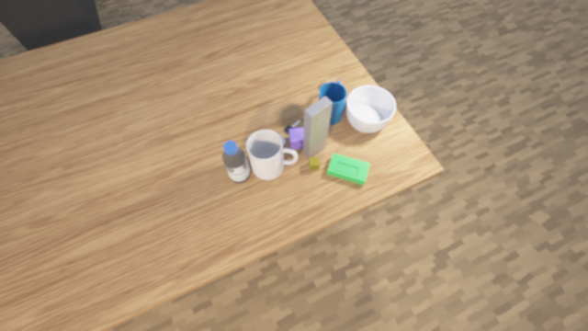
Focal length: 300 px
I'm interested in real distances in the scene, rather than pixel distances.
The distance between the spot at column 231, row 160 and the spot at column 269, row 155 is 15 centimetres.
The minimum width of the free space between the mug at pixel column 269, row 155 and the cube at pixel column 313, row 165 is 4 centimetres.
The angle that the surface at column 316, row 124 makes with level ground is 90°.
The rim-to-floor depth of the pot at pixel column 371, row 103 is 6 centimetres.
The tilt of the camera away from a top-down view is 28°.
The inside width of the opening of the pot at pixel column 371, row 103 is 12 centimetres.
